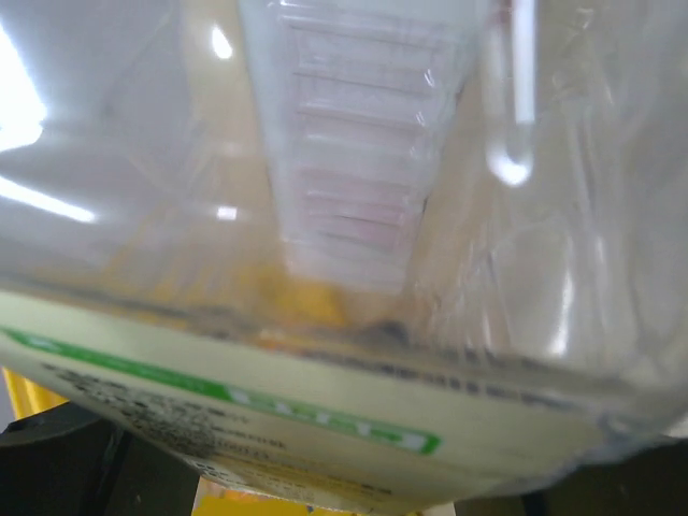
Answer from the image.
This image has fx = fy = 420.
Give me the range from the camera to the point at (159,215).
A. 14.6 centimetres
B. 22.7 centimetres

B.

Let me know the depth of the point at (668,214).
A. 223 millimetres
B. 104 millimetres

A.

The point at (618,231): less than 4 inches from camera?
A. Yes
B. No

B.

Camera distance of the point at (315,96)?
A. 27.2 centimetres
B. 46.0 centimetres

A.

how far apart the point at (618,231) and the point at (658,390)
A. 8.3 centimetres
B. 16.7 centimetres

A.

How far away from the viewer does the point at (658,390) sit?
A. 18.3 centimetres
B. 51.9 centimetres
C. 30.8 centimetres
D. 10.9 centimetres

A.

